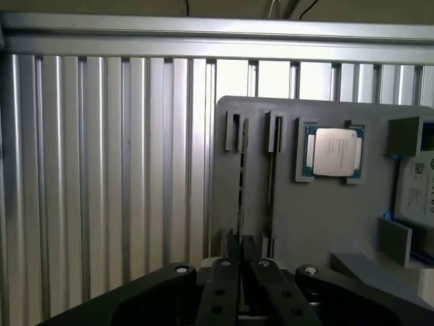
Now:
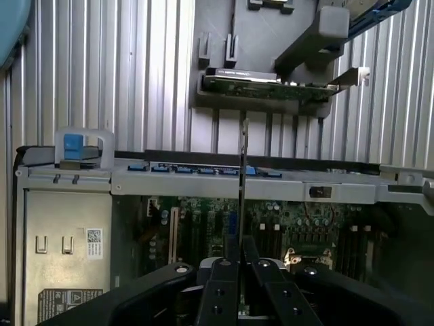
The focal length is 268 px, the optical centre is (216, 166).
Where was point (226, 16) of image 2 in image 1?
[260, 196]
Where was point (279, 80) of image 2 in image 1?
out of view
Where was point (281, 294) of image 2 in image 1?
on the gripper
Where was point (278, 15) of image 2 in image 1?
[337, 187]
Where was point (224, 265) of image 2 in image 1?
on the gripper
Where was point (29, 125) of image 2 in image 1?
out of view
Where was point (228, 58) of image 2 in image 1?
hidden
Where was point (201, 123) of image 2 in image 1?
out of view
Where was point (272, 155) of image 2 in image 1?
out of view
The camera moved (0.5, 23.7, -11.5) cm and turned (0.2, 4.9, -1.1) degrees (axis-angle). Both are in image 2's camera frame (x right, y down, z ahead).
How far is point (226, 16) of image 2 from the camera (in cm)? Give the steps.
Match in image 1: (260, 196)
Lens distortion: small
With the camera's turn undone = (260, 196) rotated by (-0.2, -4.9, 1.1) degrees = (236, 197)
Parallax in y = 197 − 16 = 181 px
Pixels from centre = 197 − 166 = 31 px
Depth = (focal length × move down − pixels from centre × move ahead) ÷ parallax = (268 × 23.7 − 31 × (-11.5)) ÷ 181 = (6351.6 − (-356.5)) ÷ 181 = 6708.1 ÷ 181 = 37.1 cm
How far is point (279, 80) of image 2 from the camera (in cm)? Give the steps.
Match in image 1: out of view, so can't triangulate
Depth ≈ 30.8 cm
